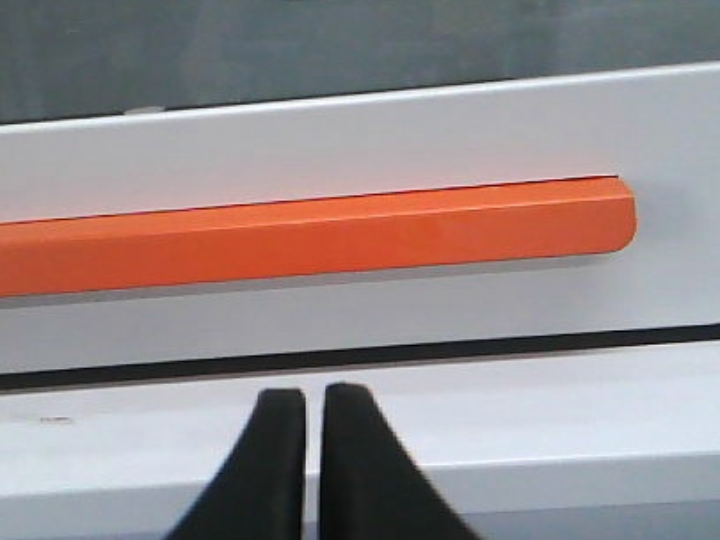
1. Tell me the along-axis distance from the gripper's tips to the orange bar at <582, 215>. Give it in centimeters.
19.4
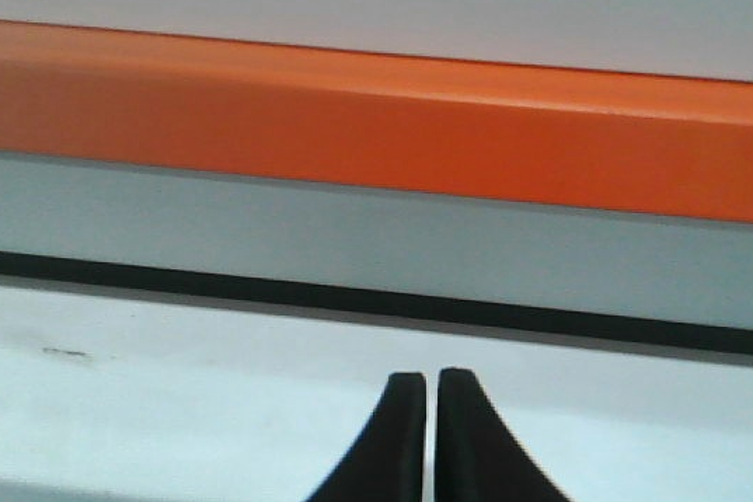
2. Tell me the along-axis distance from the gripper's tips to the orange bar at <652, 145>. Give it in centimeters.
3.5
